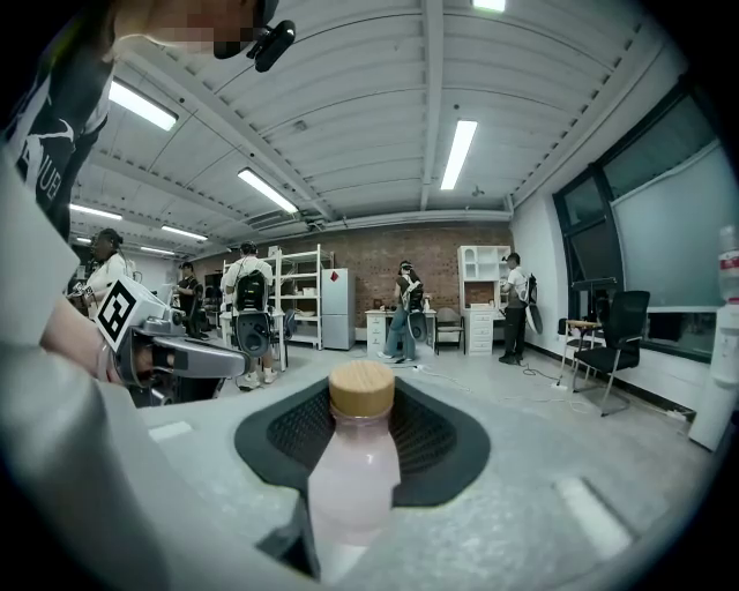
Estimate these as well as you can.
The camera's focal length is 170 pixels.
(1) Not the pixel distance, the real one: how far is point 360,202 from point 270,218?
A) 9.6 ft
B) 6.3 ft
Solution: B
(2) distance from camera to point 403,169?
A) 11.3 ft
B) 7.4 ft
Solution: B
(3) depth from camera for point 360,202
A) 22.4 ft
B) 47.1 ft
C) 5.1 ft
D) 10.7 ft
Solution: D
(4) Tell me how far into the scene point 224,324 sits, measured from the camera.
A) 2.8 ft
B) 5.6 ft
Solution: B
